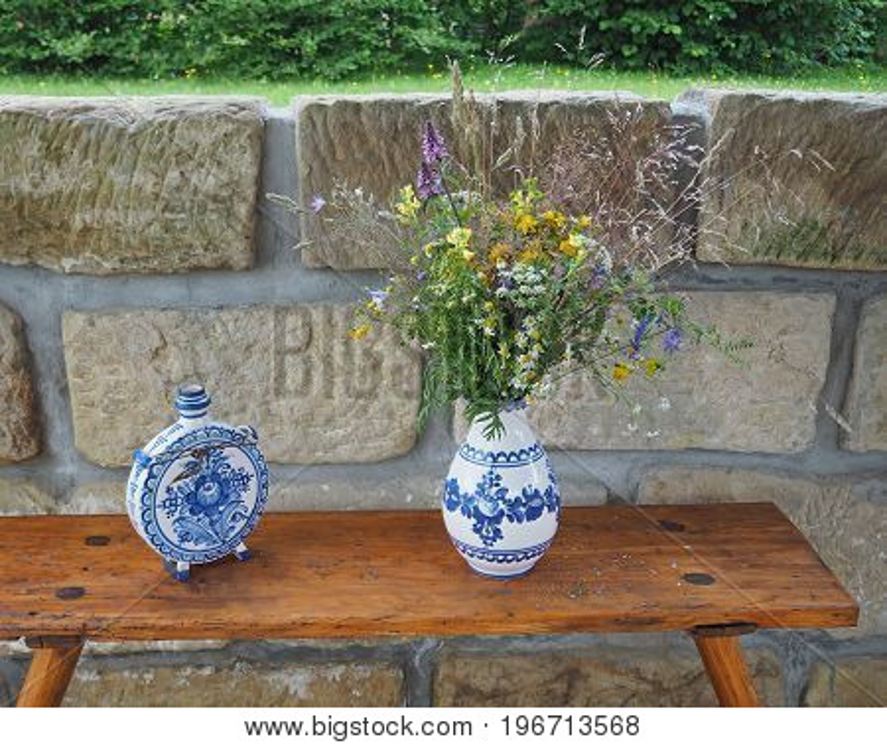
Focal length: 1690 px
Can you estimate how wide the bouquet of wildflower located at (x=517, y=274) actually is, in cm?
about 43.5 cm
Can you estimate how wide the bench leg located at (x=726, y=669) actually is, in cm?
about 4.3 cm
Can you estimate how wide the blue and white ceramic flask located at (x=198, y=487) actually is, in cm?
about 15.0 cm
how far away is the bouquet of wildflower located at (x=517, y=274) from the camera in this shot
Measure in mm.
about 1705 mm
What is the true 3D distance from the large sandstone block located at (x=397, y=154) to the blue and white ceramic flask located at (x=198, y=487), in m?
about 0.445 m
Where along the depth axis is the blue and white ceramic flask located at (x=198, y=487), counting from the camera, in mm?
about 1855 mm
